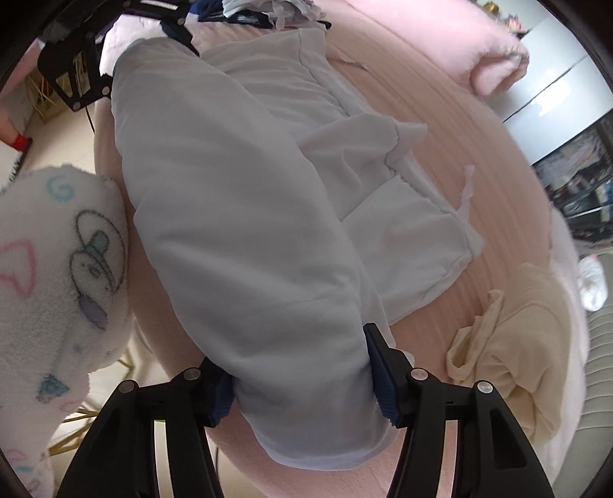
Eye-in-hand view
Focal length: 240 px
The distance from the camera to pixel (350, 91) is 0.211 metres.
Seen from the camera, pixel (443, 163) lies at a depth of 0.243 metres.
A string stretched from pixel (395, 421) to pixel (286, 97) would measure 0.238 metres.
